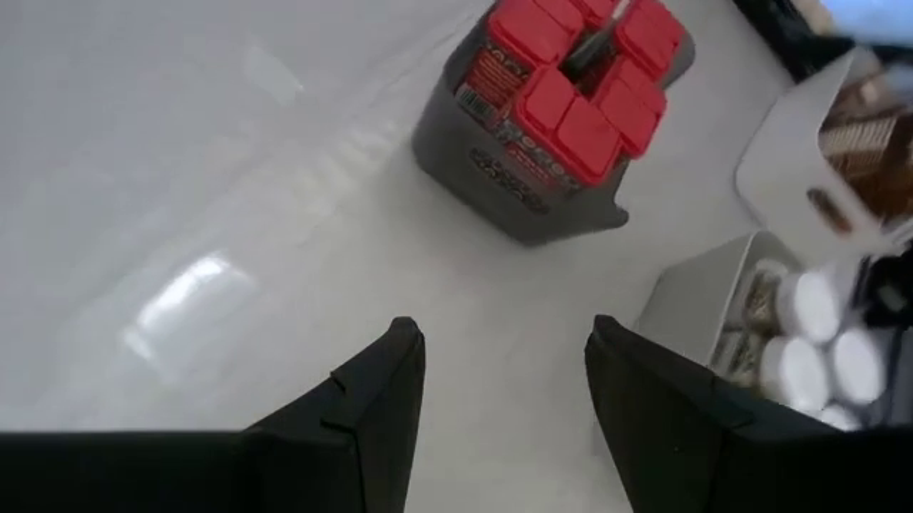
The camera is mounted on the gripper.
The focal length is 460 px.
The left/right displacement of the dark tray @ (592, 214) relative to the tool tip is 66 millimeters right.
